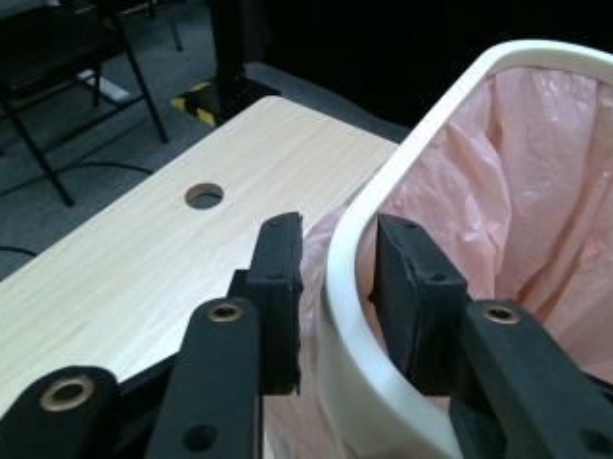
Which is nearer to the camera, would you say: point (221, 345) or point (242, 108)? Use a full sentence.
For point (221, 345) versus point (242, 108), closer to the camera is point (221, 345).
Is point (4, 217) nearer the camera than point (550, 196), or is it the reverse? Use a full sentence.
In the comparison between point (4, 217) and point (550, 196), the closer to the camera is point (550, 196).
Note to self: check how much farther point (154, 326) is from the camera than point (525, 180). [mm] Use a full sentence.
The depth gap between point (525, 180) and the farther point (154, 326) is 236 mm.
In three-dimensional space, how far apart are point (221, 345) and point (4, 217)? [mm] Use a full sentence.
The Euclidean distance from point (221, 345) to point (4, 217) measures 1613 mm.
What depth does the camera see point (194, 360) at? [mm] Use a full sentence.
The scene depth at point (194, 360) is 60 mm.
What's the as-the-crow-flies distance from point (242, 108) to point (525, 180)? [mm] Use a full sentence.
From point (242, 108) to point (525, 180) it is 1658 mm.
